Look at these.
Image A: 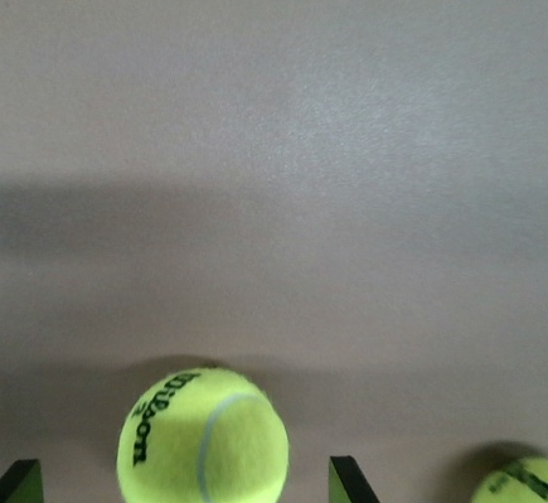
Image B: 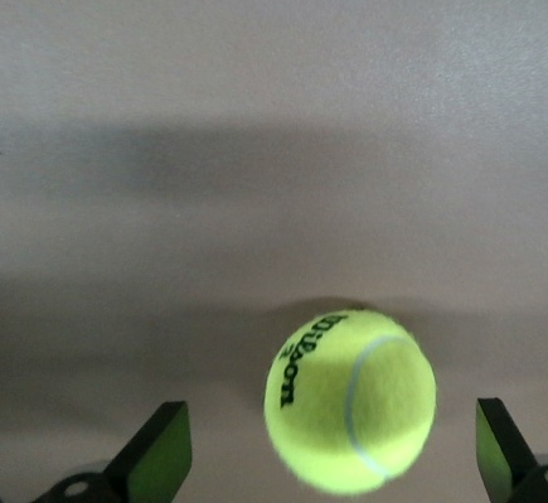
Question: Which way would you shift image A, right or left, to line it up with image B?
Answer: right

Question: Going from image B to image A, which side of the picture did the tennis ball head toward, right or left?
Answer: left

